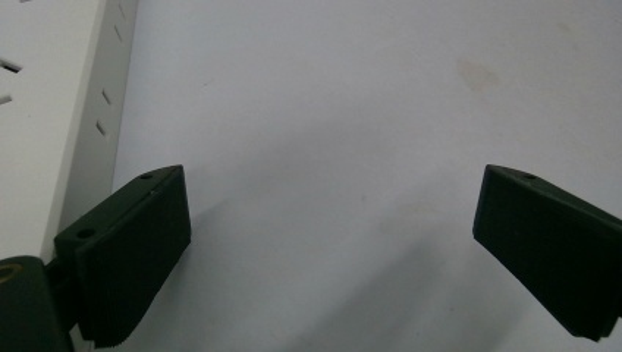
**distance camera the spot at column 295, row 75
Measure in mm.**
~136mm

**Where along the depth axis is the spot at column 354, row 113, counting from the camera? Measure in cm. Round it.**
~13cm

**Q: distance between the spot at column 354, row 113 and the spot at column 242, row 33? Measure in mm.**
~64mm

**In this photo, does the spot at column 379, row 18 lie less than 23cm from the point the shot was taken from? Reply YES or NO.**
YES

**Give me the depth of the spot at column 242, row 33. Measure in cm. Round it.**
~14cm

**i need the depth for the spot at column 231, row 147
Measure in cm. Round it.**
~11cm

